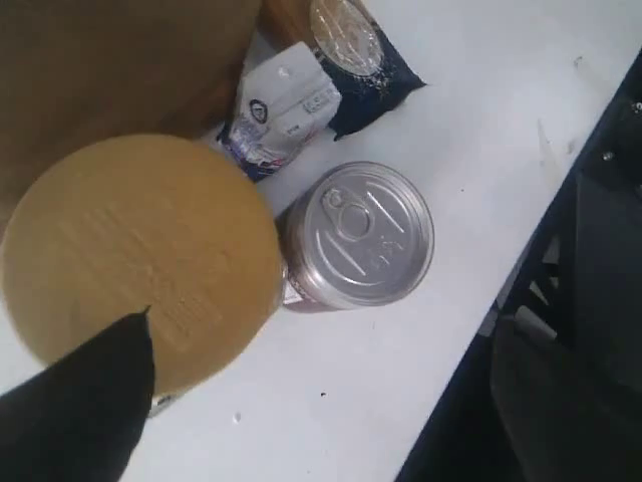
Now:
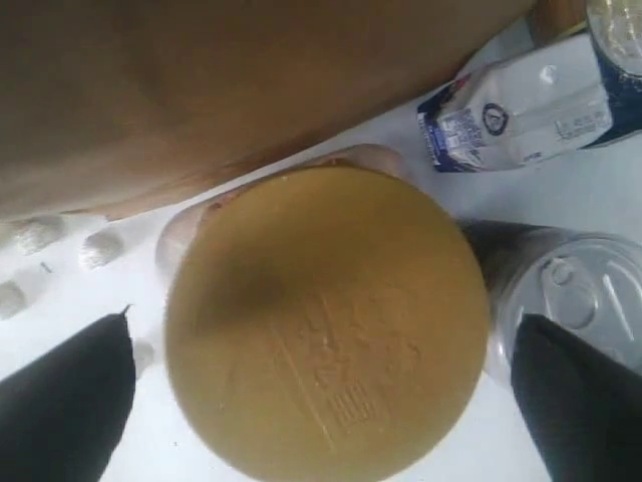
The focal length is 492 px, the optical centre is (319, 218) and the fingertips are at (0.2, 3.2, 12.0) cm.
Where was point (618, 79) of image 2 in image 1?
[353, 80]
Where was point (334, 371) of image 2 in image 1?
[163, 288]
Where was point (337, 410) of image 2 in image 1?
[174, 317]
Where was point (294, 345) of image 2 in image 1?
[124, 278]
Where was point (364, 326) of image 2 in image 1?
[179, 248]
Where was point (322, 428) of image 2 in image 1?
[166, 336]
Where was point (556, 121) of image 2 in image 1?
[301, 102]
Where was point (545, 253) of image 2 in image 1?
[318, 185]
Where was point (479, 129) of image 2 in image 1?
[254, 124]
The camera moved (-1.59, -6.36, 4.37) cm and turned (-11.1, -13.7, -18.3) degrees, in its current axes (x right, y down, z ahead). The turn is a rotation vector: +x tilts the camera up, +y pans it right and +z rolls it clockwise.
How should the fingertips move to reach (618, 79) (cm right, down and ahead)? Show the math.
Match in image 1: (353, 80)
Lens distortion: small
With the camera's turn undone = (353, 80) rotated by (11.1, 13.7, 18.3) degrees = (547, 0)
Parallax in y = 0 - 79 = -79 px
Pixels from centre = 0 - 218 = -218 px
Depth = (focal length * move down - pixels from centre * move ahead) / parallax = (492 * (-6.36) - (-218) * 4.37) / (-79) = (-3129.12 - (-952.66)) / (-79) = -2176.46 / (-79) = 27.6 cm
Right of the camera: about 16.5 cm
Down from the camera: about -7.7 cm
Offset = (right, down, depth) - fingertips = (16.5, -7.7, 27.6) - (0.2, 3.2, 12.0) = (16.3, -10.9, 15.6) cm
Is that point where the fingertips would close? no
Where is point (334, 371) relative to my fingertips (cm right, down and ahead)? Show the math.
Match in image 1: (163, 288)
Lens distortion: small
With the camera's turn undone = (163, 288) rotated by (11.1, 13.7, 18.3) degrees = (286, 161)
Parallax in y = 161 - 371 = -210 px
Pixels from centre = 161 - 218 = -57 px
Depth = (focal length * move down - pixels from centre * move ahead) / parallax = (492 * (-6.36) - (-57) * 4.37) / (-210) = (-3129.12 - (-249.09)) / (-210) = -2880.03 / (-210) = 13.7 cm
Right of the camera = (x - centre x) * depth / focal length = (334 - 319) * 13.7 / 492 = 0.4 cm
Down from the camera = (y - centre y) * depth / focal length = (371 - 218) * 13.7 / 492 = 4.3 cm
Offset = (right, down, depth) - fingertips = (0.4, 4.3, 13.7) - (0.2, 3.2, 12.0) = (0.2, 1.1, 1.7) cm
Is that point where the fingertips would close? maybe
